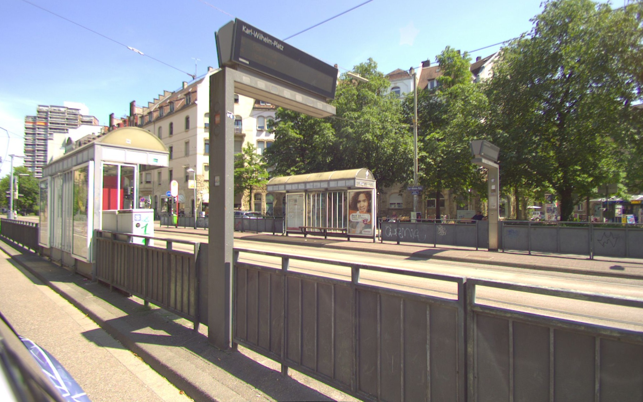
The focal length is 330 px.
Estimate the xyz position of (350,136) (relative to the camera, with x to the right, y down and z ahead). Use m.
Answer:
(2.55, -4.65, 25.08)

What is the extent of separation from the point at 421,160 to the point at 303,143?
36.5 ft

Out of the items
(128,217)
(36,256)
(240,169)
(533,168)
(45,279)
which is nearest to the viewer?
(128,217)

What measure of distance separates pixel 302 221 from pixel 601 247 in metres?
10.8

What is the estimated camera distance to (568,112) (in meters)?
16.5

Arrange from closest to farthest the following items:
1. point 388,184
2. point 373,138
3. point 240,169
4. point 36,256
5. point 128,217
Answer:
point 128,217
point 36,256
point 373,138
point 388,184
point 240,169

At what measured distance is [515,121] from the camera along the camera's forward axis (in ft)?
59.6

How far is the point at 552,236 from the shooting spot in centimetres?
946

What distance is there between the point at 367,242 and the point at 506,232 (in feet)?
16.9

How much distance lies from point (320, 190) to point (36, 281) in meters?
10.6

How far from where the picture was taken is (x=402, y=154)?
2355cm

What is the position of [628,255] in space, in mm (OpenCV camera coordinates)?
(7854, 1362, 8407)

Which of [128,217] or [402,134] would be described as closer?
[128,217]

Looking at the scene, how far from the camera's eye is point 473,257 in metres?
9.32

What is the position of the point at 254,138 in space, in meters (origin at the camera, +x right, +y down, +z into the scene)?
(-8.53, -8.18, 45.79)

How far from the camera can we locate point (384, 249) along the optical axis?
11.1 meters

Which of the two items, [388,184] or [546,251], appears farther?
[388,184]

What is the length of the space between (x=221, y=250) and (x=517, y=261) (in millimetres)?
9443

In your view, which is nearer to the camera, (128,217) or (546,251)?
(128,217)

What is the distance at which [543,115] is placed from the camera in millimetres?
16611

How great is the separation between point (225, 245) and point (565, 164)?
19.8 m

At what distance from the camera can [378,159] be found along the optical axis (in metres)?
23.2

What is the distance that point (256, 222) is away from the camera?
18534 millimetres
